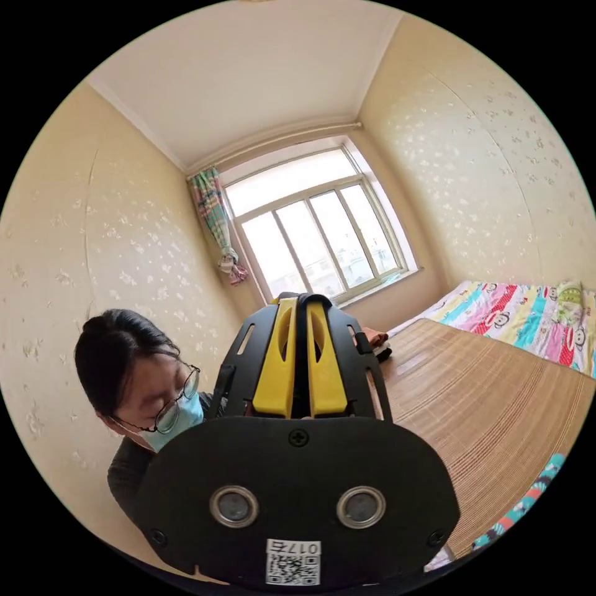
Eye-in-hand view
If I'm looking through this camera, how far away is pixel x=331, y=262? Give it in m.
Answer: 1.990 meters
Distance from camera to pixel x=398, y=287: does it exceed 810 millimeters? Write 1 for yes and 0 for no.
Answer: 1
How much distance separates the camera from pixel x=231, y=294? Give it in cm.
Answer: 187.6 centimeters
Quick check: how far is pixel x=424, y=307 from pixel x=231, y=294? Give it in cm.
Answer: 228.6 centimeters
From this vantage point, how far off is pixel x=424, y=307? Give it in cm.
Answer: 177.5 centimeters
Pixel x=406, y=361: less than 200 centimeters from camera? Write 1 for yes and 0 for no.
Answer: 1
